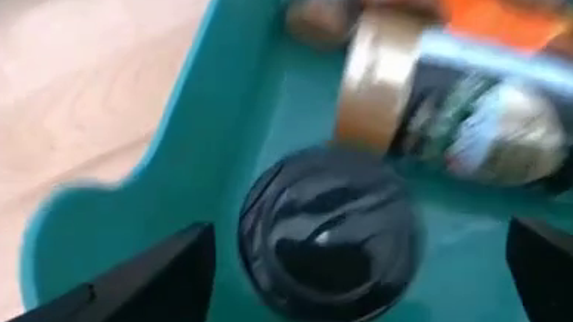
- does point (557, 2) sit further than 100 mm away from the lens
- Yep.
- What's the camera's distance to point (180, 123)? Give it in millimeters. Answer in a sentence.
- The z-distance from the camera to point (180, 123) is 161 mm.
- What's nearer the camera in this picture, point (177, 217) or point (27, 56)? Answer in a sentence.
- In the depth comparison of point (177, 217) and point (27, 56), the closer one is point (177, 217).
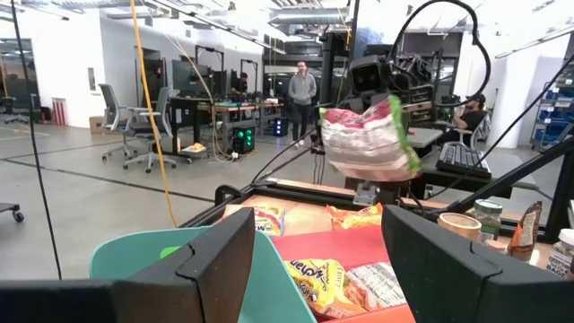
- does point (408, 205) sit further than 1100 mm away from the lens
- Nope.
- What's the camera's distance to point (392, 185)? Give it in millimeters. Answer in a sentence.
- The z-distance from the camera to point (392, 185) is 743 mm.
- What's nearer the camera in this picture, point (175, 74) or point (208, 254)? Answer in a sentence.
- In the depth comparison of point (175, 74) and point (208, 254), the closer one is point (208, 254).
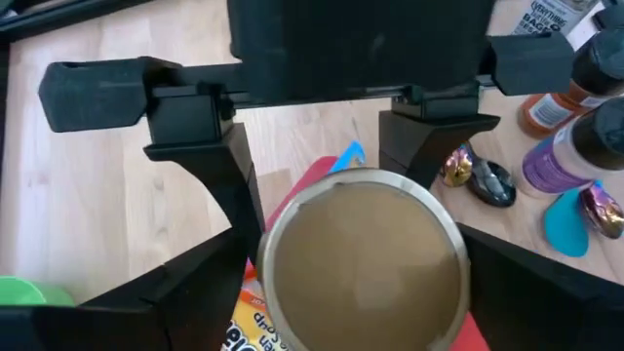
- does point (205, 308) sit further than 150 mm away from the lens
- Nope.
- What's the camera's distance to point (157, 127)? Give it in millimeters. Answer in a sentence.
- The z-distance from the camera to point (157, 127) is 104 mm.
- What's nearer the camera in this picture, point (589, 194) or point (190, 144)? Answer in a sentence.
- In the depth comparison of point (589, 194) and point (190, 144), the closer one is point (190, 144).
